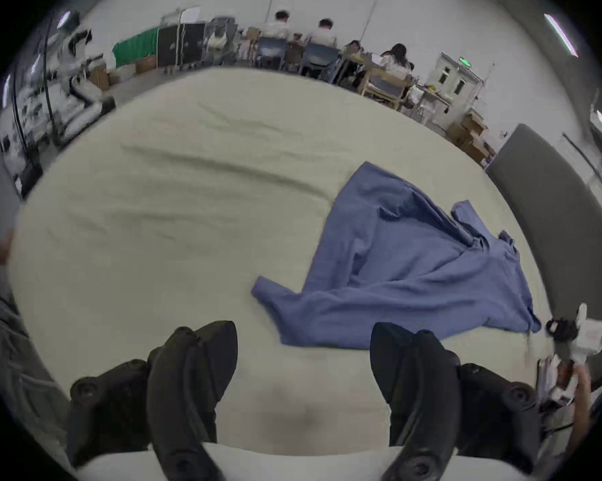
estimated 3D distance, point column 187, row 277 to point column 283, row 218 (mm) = 149
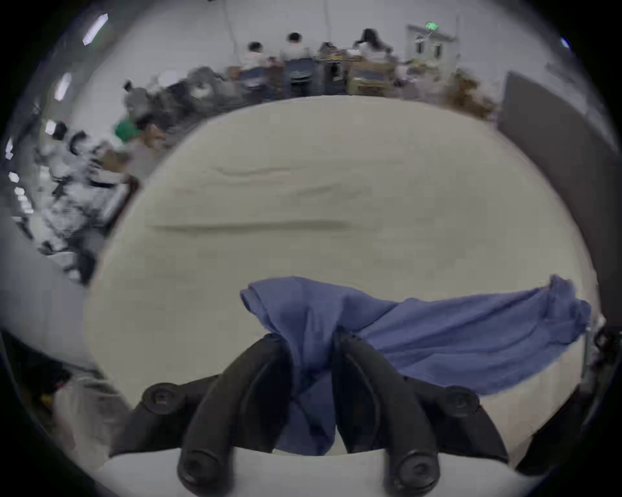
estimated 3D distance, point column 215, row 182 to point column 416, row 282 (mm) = 621
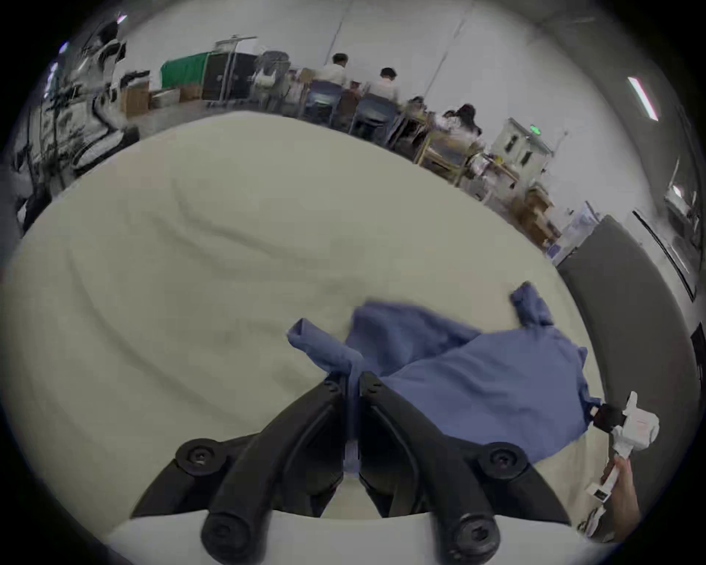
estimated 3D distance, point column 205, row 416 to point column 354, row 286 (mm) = 187
